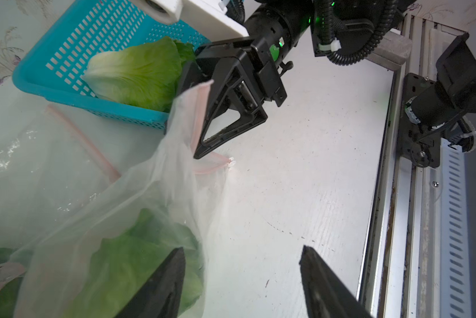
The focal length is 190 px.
Operator question: how far should I jog the arm left/right and up/down to center on the blue basket located at (102, 23)? The move is 25.6 cm to the left and 11.7 cm up.
Forward gap along the gripper's pointing direction between gripper tips and the blue basket located at (102, 23)? Looks like 34.4 cm.
